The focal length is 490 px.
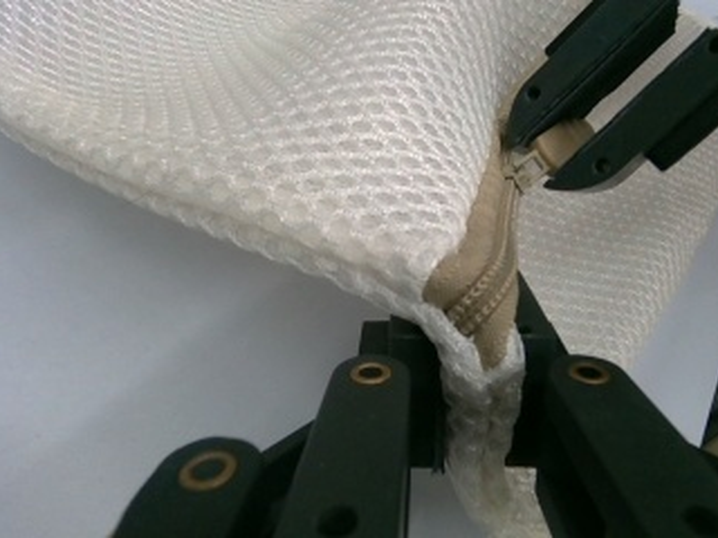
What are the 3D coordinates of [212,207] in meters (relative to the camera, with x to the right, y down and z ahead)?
(-0.023, -0.010, 0.080)

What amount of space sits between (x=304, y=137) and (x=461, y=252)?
0.122ft

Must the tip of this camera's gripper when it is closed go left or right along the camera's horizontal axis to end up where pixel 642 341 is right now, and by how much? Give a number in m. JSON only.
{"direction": "right", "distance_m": 0.058}

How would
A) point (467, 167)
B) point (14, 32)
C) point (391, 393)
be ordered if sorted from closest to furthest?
1. point (391, 393)
2. point (467, 167)
3. point (14, 32)

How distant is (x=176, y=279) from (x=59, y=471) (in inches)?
1.65

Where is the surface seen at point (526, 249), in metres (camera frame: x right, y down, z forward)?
(0.043, -0.005, 0.121)

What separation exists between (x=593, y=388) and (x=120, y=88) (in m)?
0.106

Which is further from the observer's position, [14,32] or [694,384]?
[694,384]

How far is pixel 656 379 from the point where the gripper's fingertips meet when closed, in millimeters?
71

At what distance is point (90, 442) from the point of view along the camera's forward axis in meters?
0.093

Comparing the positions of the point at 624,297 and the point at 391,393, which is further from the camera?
the point at 624,297

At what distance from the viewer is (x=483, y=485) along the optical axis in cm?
8.1

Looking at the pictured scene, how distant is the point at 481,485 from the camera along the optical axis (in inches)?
3.20

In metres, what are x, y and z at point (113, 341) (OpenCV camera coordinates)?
(-0.049, 0.015, 0.102)

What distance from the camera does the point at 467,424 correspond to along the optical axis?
76 mm

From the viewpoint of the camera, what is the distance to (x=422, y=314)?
2.83 inches

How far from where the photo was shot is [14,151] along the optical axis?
4.62 inches

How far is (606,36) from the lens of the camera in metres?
0.089

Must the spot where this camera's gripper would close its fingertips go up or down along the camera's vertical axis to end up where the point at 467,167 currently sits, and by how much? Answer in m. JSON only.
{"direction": "up", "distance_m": 0.025}

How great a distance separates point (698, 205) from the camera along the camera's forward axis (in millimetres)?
161

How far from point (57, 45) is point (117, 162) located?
4.1cm

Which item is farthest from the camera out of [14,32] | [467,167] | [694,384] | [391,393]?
[694,384]

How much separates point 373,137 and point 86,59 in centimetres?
7.1

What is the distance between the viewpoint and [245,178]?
7.9cm

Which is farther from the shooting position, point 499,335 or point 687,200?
point 687,200

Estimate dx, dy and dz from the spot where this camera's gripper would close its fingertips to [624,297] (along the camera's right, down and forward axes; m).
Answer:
(0.052, 0.000, 0.013)

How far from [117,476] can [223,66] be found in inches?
3.44
